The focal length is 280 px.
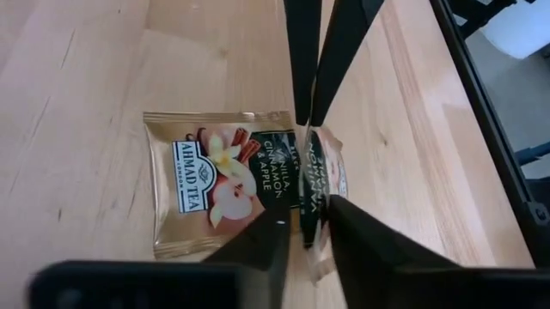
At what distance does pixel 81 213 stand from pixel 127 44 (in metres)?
0.090

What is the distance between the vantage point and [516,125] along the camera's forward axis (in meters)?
2.035

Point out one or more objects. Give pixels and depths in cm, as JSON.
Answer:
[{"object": "pale gold sachet", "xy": [219, 181], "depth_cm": 13.3}]

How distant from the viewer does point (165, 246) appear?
11.4cm

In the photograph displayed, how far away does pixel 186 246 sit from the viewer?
0.117 metres

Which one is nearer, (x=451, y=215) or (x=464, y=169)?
(x=451, y=215)

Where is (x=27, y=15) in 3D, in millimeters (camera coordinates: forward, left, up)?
(131, 119, 68)

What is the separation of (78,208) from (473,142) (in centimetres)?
28.2

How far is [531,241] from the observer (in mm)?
210

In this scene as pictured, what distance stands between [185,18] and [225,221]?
0.410ft

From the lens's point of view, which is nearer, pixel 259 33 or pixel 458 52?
pixel 259 33

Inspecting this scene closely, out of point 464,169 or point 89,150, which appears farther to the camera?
point 464,169

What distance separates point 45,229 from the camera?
101 mm

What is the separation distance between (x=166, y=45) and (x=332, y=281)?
0.154 metres

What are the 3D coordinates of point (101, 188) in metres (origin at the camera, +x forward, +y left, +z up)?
(0.114, 0.073, -0.013)

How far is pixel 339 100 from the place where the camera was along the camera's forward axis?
19.2 cm

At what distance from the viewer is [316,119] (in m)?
0.104

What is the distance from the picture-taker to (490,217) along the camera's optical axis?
0.206 m
